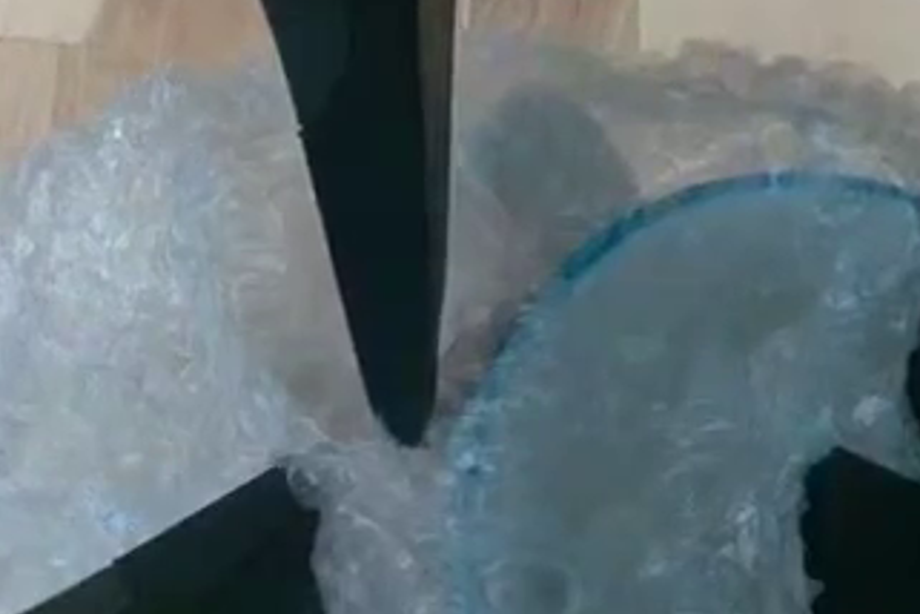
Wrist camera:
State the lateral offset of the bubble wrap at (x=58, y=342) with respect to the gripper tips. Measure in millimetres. 96 mm to the left
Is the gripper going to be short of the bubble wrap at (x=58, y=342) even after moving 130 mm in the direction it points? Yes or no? no
